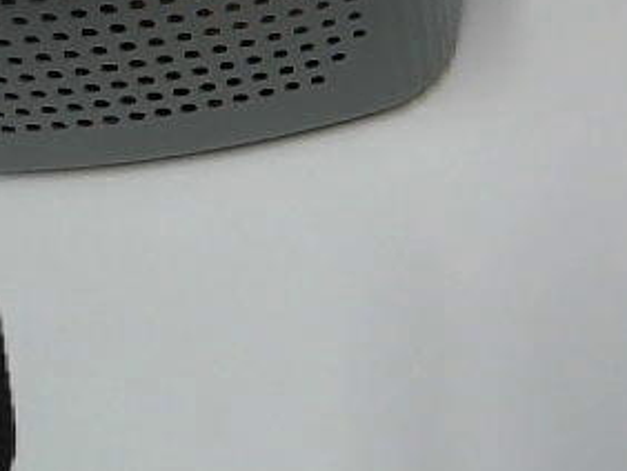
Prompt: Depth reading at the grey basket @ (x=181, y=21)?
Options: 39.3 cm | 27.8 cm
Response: 39.3 cm

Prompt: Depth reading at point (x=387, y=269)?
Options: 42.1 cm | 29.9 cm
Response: 42.1 cm

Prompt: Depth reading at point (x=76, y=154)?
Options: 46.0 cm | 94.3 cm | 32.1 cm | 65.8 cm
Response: 46.0 cm

